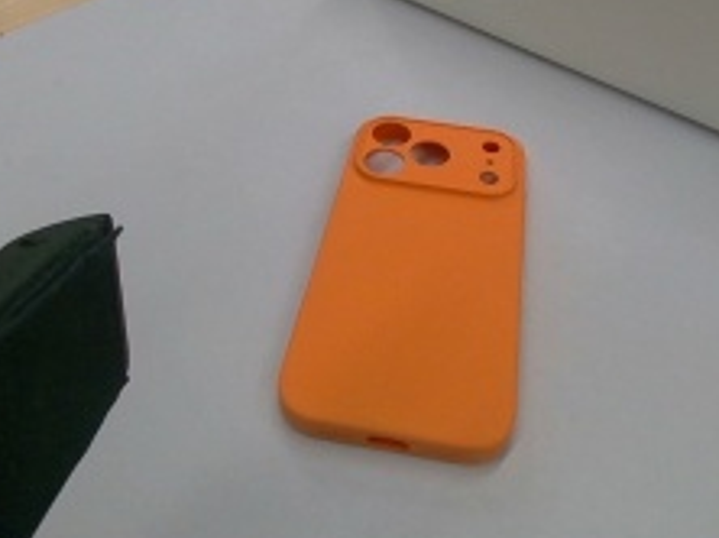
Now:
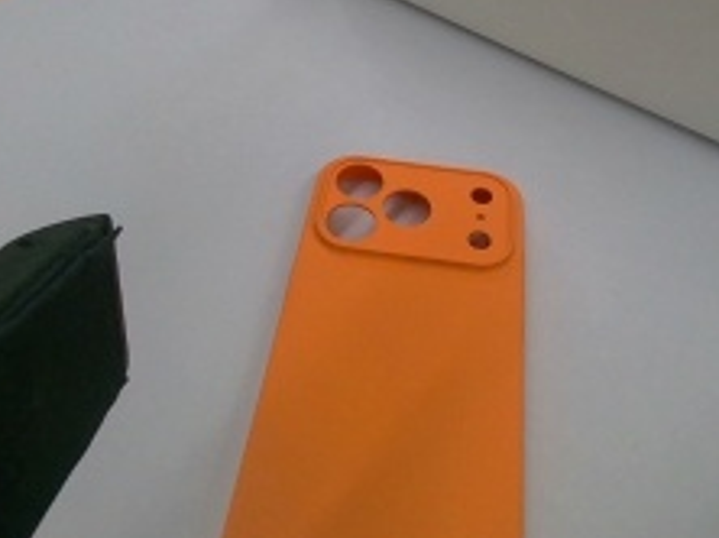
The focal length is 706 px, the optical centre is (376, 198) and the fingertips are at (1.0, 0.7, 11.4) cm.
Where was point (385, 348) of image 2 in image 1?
[410, 250]
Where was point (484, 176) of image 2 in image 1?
[493, 133]
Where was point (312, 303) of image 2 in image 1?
[352, 217]
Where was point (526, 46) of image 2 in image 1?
[533, 43]
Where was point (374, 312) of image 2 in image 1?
[401, 225]
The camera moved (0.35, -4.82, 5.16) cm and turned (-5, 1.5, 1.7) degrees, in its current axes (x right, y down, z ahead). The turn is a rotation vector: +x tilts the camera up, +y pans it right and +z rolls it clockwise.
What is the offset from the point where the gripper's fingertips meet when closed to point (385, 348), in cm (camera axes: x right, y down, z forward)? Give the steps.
In image 1: (410, 250)
Lens distortion: small
Corrected for the turn = (410, 250) rotated by (5, -1.5, -1.7) degrees = (392, 188)
Disparity in y = 188 − 348 = -160 px
Pixels from centre = 188 − 198 = -10 px
Depth = (focal length × move down − pixels from centre × move ahead) / disparity = (706 × (-4.82) − (-10) × 5.16) / (-160) = (-3402.92 − (-51.6)) / (-160) = -3351.32 / (-160) = 20.9 cm
Right of the camera = (x − centre x) × depth / focal length = (385 − 376) × 20.9 / 706 = 0.3 cm
Down from the camera = (y − centre y) × depth / focal length = (348 − 198) × 20.9 / 706 = 4.4 cm
Offset = (right, down, depth) − fingertips = (0.3, 4.4, 20.9) − (1.0, 0.7, 11.4) = (-0.7, 3.7, 9.5) cm
Would closing now pinch that exact spot? no
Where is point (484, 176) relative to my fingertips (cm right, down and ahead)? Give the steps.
In image 1: (493, 133)
Lens distortion: small
Corrected for the turn = (493, 133) rotated by (5, -1.5, -1.7) degrees = (472, 67)
Disparity in y = 67 − 176 = -109 px
Pixels from centre = 67 − 198 = -131 px
Depth = (focal length × move down − pixels from centre × move ahead) / disparity = (706 × (-4.82) − (-131) × 5.16) / (-109) = (-3402.92 − (-675.96)) / (-109) = -2726.96 / (-109) = 25.0 cm
Right of the camera = (x − centre x) × depth / focal length = (484 − 376) × 25.0 / 706 = 3.8 cm
Down from the camera = (y − centre y) × depth / focal length = (176 − 198) × 25.0 / 706 = -0.8 cm
Offset = (right, down, depth) − fingertips = (3.8, -0.8, 25.0) − (1.0, 0.7, 11.4) = (2.8, -1.5, 13.6) cm
Would closing now pinch that exact spot? no
